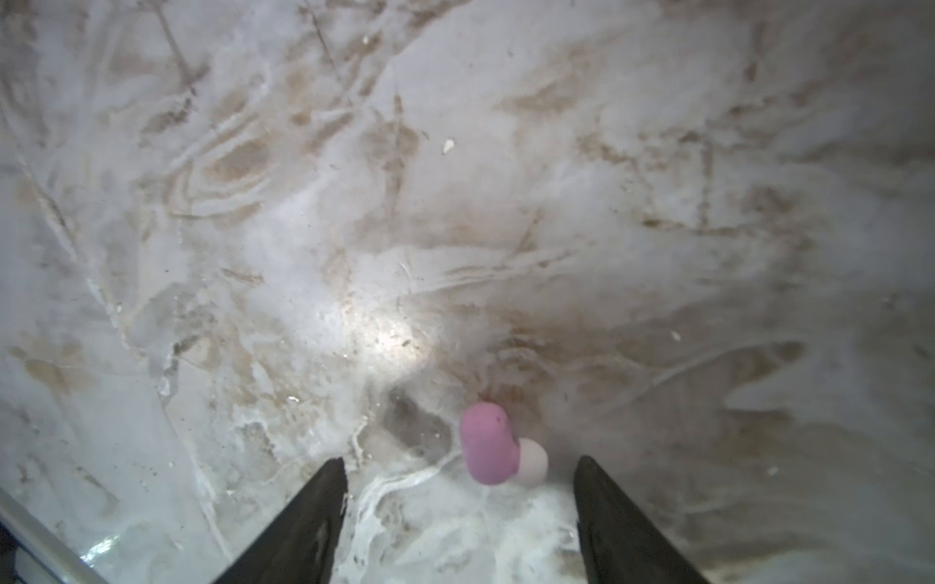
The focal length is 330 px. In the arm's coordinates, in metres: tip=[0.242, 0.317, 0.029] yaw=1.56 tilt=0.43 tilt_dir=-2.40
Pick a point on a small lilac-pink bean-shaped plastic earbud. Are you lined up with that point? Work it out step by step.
Small lilac-pink bean-shaped plastic earbud: at (485, 416)
Where the gripper would land: (463, 462)
Gap right in the image ≈ 0.007 m
Gap up in the image ≈ 0.015 m
Image right, in the arm's axes = (cos(yaw), sin(yaw)) = (cos(1.56), sin(1.56)) = (0.011, 1.000)
Image up, in the arm's axes = (-sin(yaw), cos(yaw)) = (-1.000, 0.011)
Move = gap right · image right + gap up · image up = 0.007 · (0.011, 1.000) + 0.015 · (-1.000, 0.011) = (-0.015, 0.007) m
Goal = tip + move = (0.242, 0.317) + (-0.015, 0.007) = (0.227, 0.324) m
Length of the move = √((-0.015)² + 0.007²) = 0.017 m
Lined up (within 0.02 m)? 0.017 < 0.02, so yes
